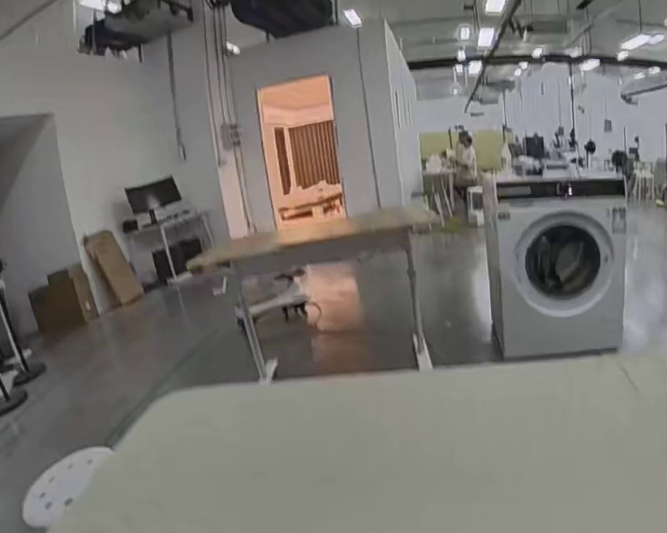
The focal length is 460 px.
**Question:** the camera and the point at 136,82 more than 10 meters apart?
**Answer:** no

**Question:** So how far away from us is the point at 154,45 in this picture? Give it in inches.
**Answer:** about 245.5 inches

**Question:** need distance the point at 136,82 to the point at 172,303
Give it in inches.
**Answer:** about 135.0 inches

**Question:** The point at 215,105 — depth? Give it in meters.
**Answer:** about 6.520 meters

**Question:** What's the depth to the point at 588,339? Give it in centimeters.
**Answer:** about 188.8 centimeters

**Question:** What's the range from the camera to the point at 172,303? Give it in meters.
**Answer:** about 4.793 meters

